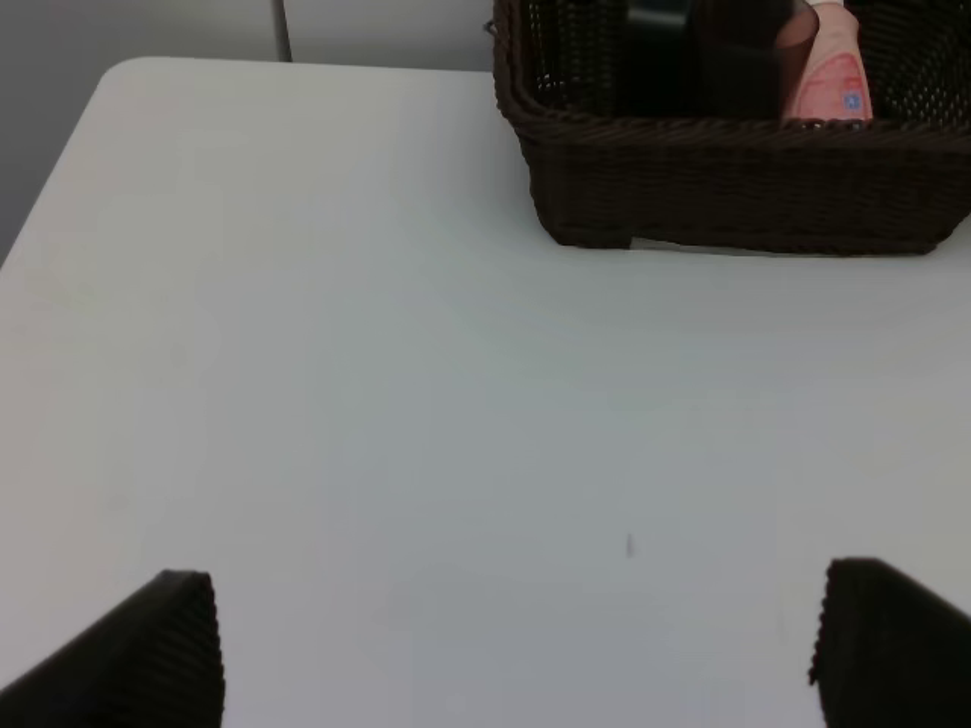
end effector approach offset of the dark basket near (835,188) ... 382 mm
the dark basket left or right of hand ... right
